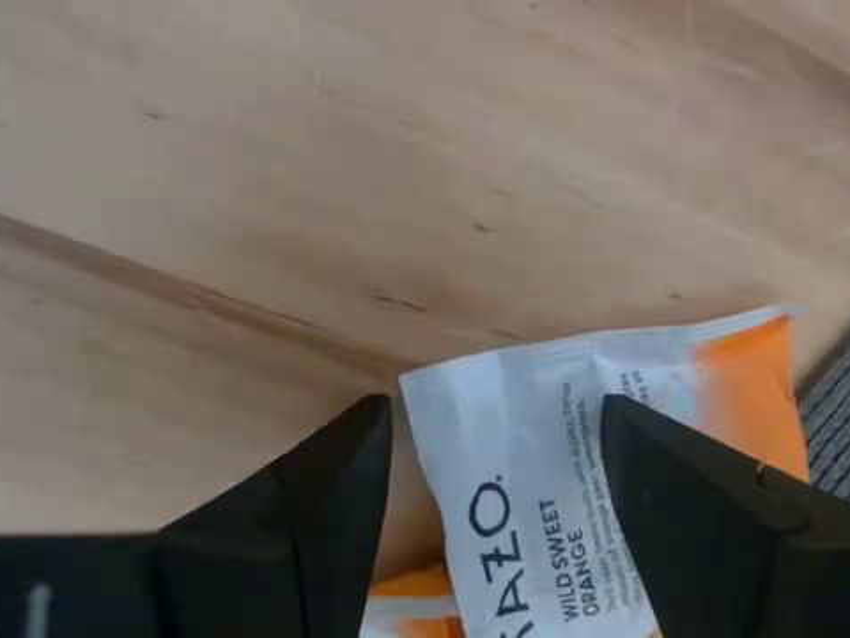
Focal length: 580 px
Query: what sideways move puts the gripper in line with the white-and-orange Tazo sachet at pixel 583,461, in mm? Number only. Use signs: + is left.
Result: -15
